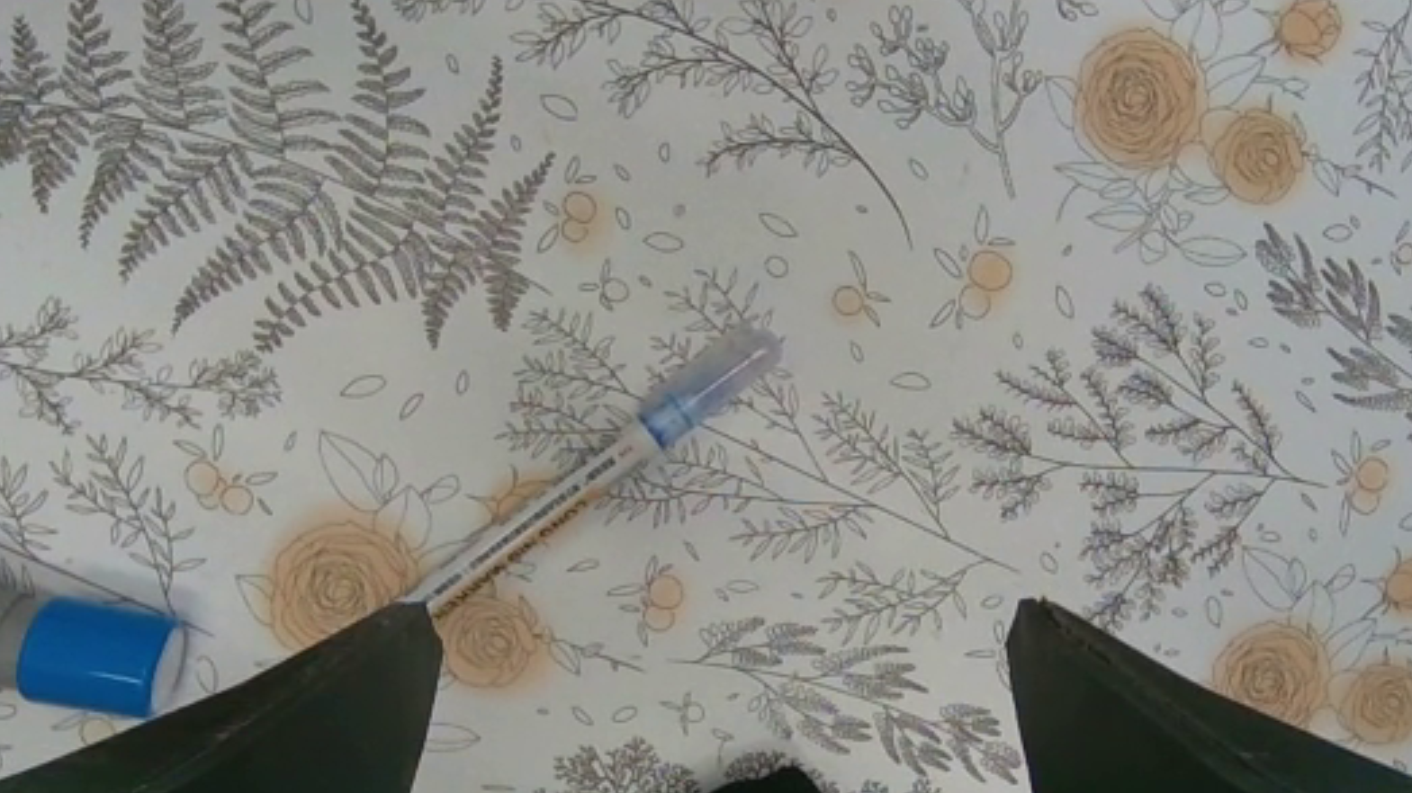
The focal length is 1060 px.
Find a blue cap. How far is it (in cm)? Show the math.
Pixel: (90, 654)
Edges: (91, 708), (109, 607)
Size in the image = √((109 - 91)² + (708 - 607)²) = 103 px
True size ≈ 2.5 cm
Distance from the camera = focal length × true size / size in the image = 1060 × 2.5 / 103 = 25.7 cm
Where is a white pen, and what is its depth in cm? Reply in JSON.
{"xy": [743, 354], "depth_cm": 29.7}
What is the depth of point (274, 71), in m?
0.27
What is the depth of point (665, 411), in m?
0.29
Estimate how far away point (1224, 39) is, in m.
0.30
